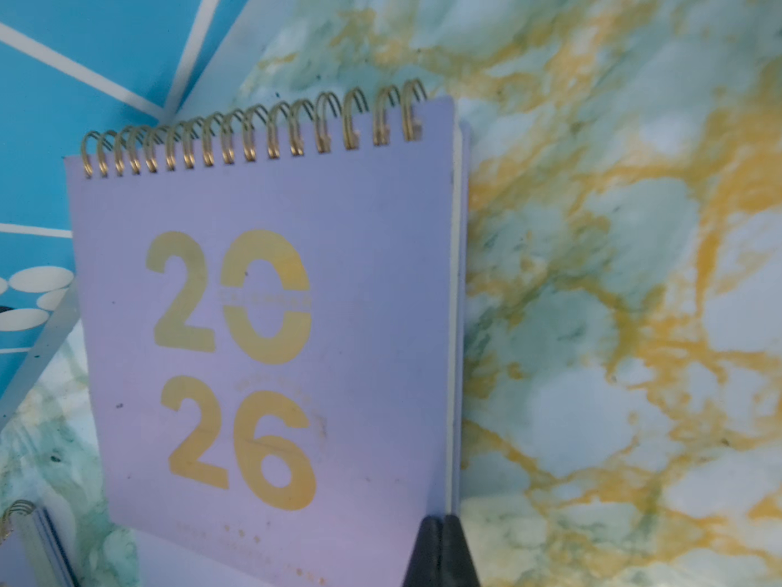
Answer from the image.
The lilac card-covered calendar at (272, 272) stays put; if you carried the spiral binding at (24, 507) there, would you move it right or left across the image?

right

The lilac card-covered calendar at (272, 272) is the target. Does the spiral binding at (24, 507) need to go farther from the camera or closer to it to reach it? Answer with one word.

closer

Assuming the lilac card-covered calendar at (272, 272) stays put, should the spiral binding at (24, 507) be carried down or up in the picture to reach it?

up

